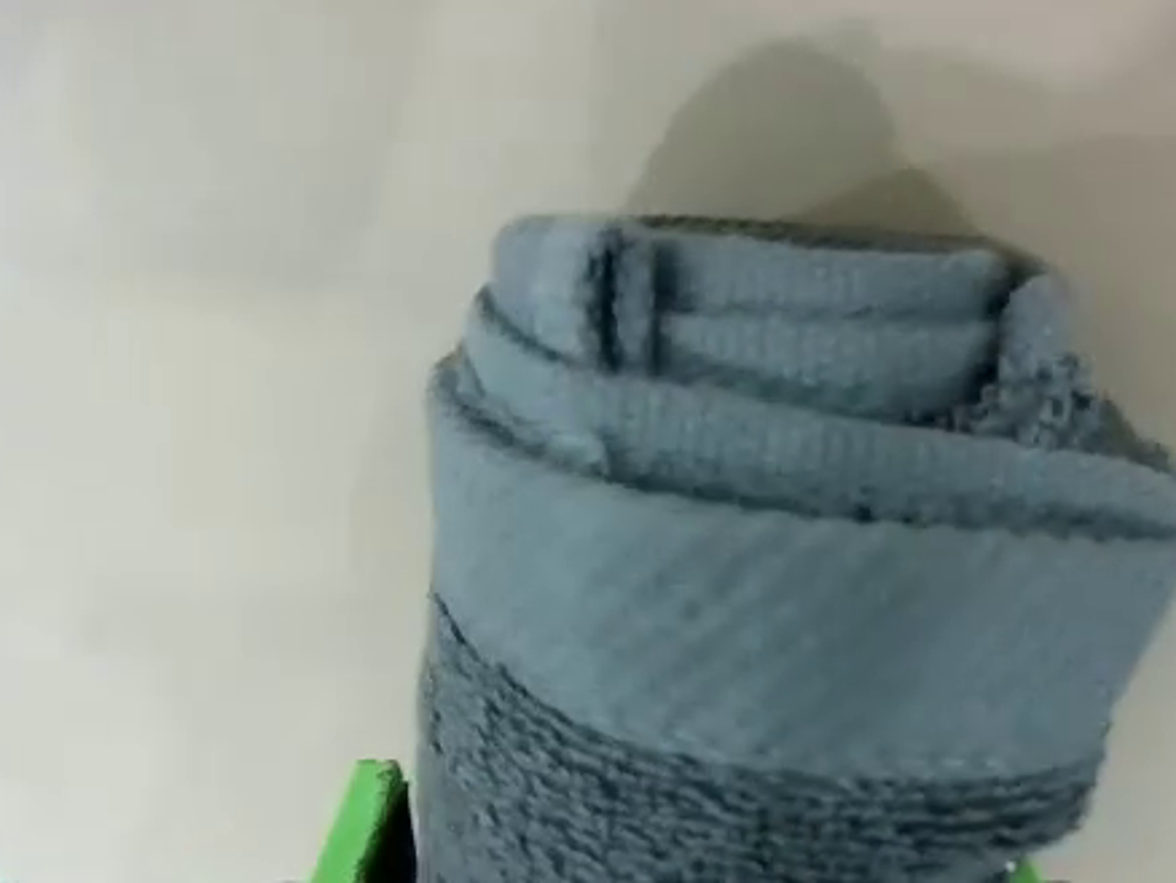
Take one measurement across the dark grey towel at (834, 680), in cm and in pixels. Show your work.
Actual size: about 6.8 cm
Edge pixels: (422, 669), (1123, 689)
Apparent size = sqrt((1123 - 422)^2 + (689 - 669)^2) = 701 px
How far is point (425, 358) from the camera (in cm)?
15.5
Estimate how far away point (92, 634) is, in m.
0.208
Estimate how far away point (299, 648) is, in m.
0.188
